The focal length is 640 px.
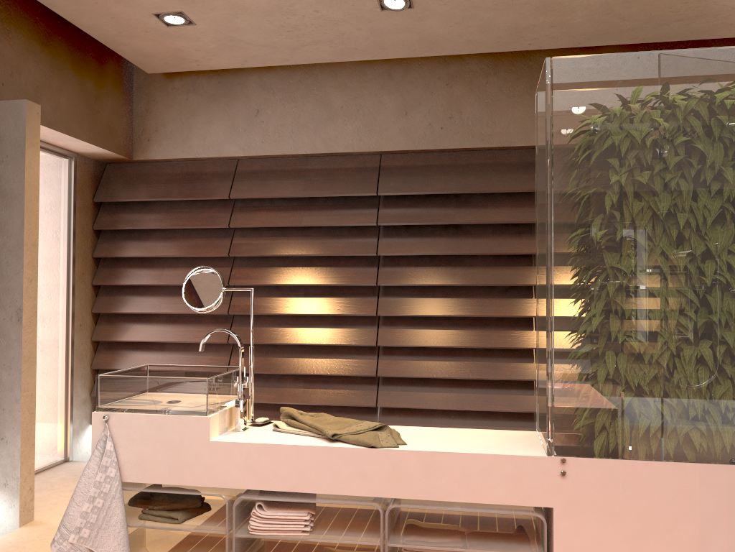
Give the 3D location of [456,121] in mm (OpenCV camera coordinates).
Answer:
(561, -967, 3999)

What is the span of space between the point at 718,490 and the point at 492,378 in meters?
2.04

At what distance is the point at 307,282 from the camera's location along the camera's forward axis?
160 inches

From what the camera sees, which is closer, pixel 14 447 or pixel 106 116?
pixel 14 447

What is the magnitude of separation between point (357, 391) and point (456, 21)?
2.24 meters

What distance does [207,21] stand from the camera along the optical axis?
332 cm

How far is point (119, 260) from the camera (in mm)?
4396

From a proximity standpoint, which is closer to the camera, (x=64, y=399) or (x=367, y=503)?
(x=367, y=503)

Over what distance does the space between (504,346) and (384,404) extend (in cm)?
82

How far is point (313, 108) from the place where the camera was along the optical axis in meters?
4.16

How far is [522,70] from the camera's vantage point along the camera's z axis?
394 centimetres

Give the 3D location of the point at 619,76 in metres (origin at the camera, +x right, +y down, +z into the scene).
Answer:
(0.75, -0.59, 1.89)

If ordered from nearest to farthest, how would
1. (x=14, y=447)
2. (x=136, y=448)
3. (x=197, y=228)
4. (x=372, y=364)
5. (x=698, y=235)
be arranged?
(x=698, y=235)
(x=136, y=448)
(x=14, y=447)
(x=372, y=364)
(x=197, y=228)

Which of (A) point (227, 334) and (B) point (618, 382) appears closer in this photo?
(B) point (618, 382)

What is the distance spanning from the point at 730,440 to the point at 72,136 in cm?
361

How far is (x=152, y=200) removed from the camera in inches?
168

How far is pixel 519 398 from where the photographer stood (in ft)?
12.6

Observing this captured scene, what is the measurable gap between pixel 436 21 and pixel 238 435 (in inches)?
91.4

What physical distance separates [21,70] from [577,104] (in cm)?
287

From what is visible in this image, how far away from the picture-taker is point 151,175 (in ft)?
14.4

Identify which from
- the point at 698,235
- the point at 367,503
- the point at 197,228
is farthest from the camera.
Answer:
the point at 197,228

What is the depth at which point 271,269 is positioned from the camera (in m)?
4.16

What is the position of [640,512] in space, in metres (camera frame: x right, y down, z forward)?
(0.79, 0.69, 1.85)
